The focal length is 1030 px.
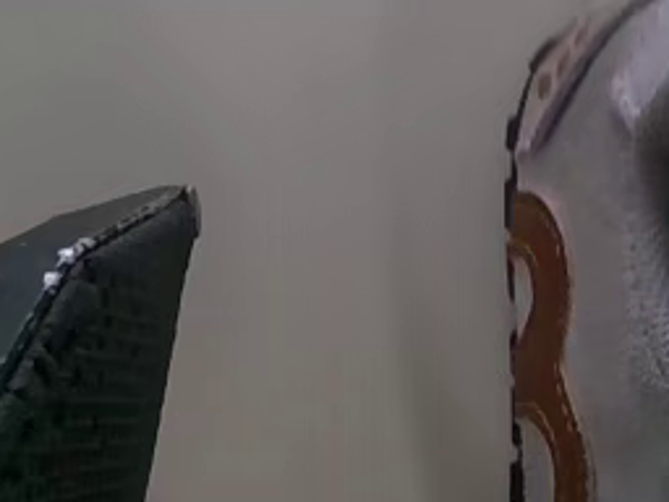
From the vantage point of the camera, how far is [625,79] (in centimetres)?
12.8

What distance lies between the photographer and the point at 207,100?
6.65 inches

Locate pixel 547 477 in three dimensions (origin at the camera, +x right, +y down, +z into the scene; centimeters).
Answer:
(3.0, 3.1, 14.5)

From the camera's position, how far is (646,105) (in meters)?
0.124

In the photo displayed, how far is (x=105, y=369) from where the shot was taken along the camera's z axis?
0.266 ft

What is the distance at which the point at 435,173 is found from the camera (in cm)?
16.7

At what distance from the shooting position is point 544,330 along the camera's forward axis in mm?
146

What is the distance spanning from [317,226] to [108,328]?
0.088m

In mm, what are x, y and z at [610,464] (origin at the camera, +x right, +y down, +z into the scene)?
(35, 27, 130)

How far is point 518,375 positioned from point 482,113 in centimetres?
4.2

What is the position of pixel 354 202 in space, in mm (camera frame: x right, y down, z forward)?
(3, -8, 167)

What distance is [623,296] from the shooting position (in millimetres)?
127

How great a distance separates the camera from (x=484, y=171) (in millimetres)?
166

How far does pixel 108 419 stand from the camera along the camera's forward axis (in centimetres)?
8.2

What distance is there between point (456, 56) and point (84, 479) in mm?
108
